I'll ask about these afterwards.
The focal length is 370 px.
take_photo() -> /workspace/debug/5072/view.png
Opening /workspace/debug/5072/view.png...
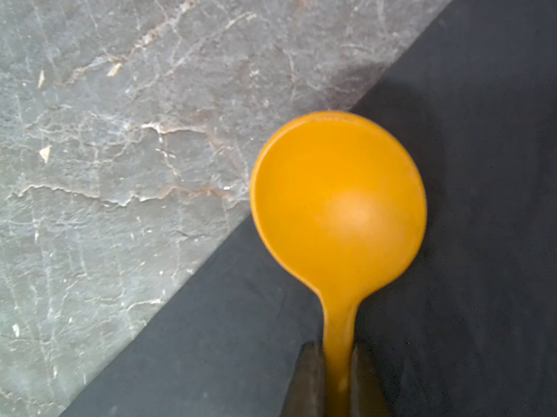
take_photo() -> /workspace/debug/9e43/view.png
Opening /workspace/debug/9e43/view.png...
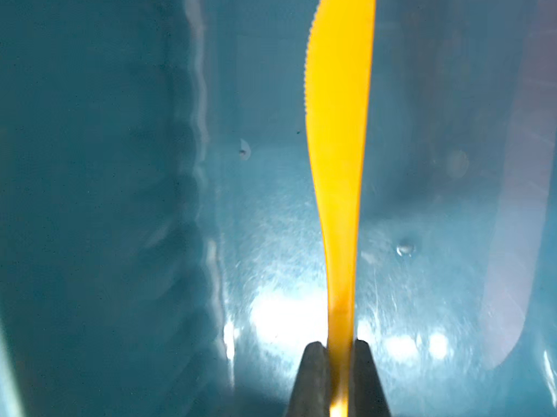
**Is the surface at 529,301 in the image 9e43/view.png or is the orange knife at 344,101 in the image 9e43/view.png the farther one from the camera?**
It's the surface at 529,301 in the image 9e43/view.png.

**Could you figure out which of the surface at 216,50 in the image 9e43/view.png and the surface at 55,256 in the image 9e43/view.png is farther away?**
The surface at 216,50 in the image 9e43/view.png is the more distant one.

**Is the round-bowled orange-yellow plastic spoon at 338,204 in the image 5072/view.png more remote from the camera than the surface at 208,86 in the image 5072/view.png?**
nope

